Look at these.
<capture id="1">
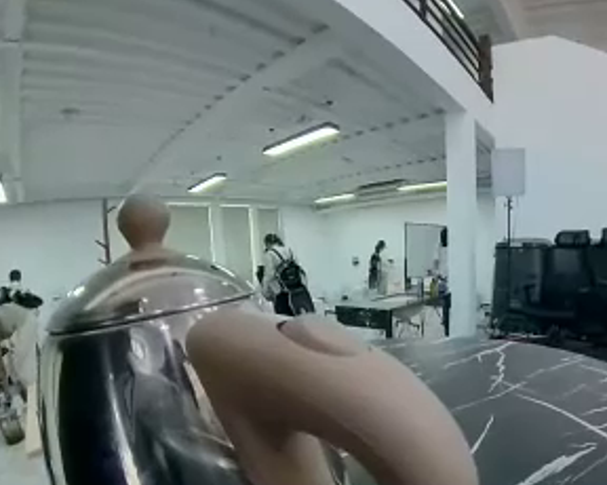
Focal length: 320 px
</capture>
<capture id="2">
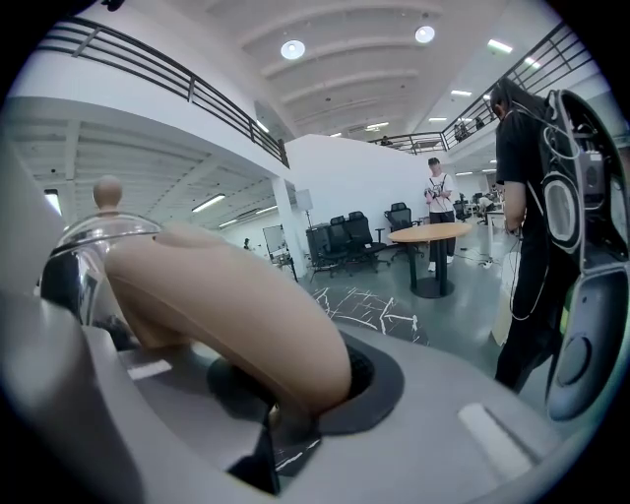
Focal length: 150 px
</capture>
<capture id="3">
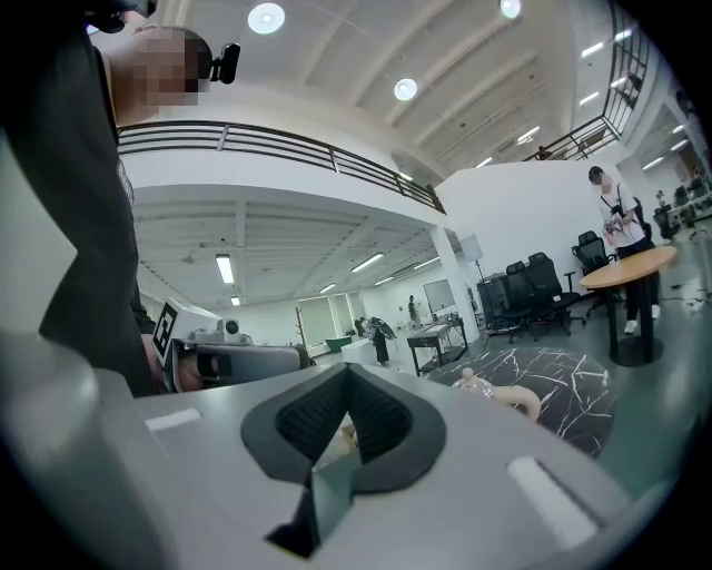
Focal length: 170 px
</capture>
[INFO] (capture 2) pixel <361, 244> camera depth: 2.87 meters
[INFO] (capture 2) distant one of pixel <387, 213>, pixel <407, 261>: Pixel <387, 213>
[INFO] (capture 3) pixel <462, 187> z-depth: 3.45 meters
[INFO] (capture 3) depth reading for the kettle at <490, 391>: 0.24 meters
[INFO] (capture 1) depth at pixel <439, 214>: 5.70 meters
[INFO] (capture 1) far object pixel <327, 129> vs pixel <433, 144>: Pixel <433, 144>
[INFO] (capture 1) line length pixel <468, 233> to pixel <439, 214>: 2.95 meters
